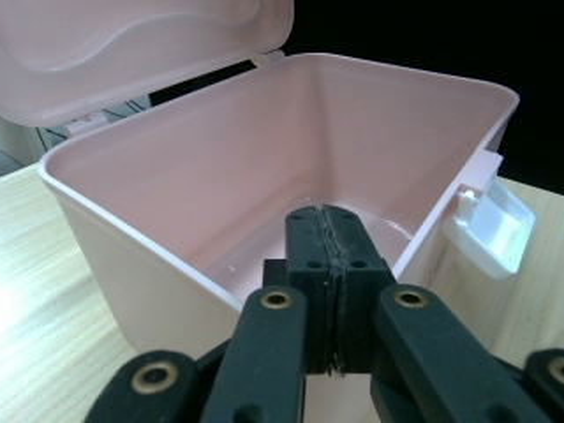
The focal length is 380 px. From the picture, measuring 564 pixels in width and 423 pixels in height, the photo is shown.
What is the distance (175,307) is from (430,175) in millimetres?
217

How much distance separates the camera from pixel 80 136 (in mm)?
180

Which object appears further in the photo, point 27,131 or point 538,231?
point 27,131

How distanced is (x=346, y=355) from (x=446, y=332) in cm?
2.7

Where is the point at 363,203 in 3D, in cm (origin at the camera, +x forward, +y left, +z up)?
(33.4, -7.2, 0.7)

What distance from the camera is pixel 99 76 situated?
19.1cm

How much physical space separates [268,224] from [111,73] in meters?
0.164

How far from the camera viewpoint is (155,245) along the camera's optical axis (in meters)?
0.098

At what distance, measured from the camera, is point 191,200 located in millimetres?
245

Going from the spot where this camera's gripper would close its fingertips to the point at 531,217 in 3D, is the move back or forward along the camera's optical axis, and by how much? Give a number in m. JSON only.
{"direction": "forward", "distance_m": 0.054}

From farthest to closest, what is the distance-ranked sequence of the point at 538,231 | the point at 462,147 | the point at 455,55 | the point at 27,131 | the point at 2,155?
the point at 2,155 > the point at 27,131 > the point at 455,55 > the point at 538,231 > the point at 462,147

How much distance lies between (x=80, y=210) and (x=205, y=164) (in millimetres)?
110

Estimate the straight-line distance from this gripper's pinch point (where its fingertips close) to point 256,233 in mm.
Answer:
196

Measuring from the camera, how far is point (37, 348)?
23.8 centimetres

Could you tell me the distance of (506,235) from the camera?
0.517ft

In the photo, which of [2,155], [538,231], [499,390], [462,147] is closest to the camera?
[499,390]

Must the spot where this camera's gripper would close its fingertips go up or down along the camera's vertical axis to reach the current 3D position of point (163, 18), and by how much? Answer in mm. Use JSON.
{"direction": "up", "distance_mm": 113}

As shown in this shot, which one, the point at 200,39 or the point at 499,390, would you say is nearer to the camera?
the point at 499,390

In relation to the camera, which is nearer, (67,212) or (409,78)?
(67,212)

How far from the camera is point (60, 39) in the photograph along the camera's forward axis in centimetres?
17.7

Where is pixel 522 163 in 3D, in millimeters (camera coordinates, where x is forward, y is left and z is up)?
(766, -491, 99)

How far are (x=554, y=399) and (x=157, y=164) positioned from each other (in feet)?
0.671

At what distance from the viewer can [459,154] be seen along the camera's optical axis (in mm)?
255

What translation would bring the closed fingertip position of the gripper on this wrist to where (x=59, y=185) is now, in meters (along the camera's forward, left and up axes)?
(0.035, 0.098, 0.017)

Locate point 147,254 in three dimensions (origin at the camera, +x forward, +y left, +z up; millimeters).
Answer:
(105, 37, -12)

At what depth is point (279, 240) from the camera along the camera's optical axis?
12.15 inches

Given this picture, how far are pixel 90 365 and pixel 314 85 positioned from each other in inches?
9.62
